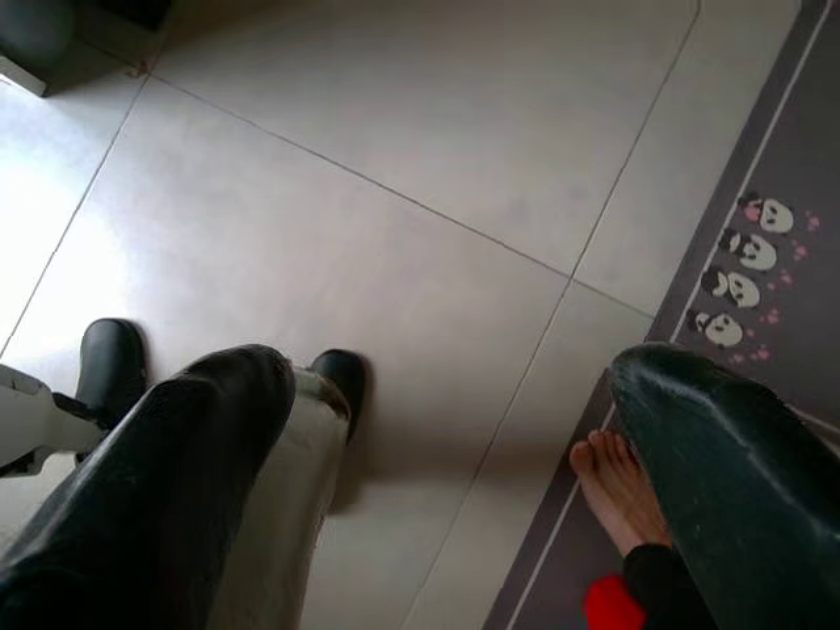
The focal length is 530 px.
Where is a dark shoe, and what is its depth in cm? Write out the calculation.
Position in the image: (112, 374)
Opposite edges: (81, 370), (145, 378)
Span in pixels = √((145 - 81)² + (378 - 370)²) = 64 px
Real span ≈ 7.3 cm
Distance = focal length × real span / span in pixels = 530 × 7.3 / 64 = 60.5 cm
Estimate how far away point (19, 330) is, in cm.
66.2
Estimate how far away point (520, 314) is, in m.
0.636
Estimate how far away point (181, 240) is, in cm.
64.9
